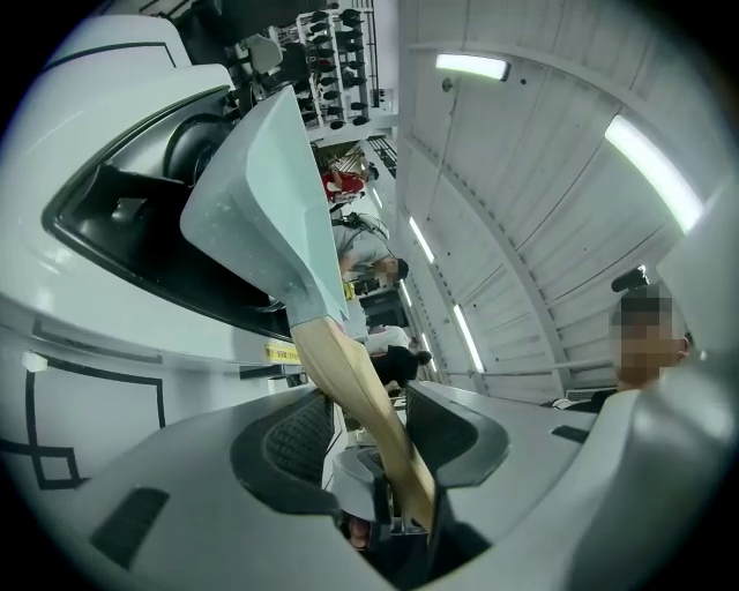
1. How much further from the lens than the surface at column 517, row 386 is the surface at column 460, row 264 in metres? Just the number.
0.95
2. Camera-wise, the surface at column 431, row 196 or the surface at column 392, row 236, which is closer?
surface at column 431, row 196
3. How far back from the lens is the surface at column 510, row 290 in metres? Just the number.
2.07
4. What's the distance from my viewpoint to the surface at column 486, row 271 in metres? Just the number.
2.46
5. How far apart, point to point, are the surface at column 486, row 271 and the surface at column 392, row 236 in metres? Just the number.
2.53
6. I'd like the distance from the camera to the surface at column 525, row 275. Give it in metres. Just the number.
1.60
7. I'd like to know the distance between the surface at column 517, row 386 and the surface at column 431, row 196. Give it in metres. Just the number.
3.84
